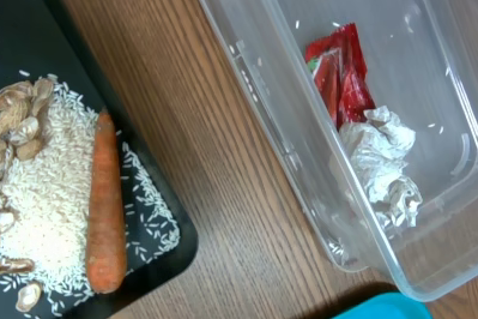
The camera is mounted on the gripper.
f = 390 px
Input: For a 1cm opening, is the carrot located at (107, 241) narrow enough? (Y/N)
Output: N
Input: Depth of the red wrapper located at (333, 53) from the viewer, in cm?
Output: Approx. 29.0cm
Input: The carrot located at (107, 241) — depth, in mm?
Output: Approx. 264mm
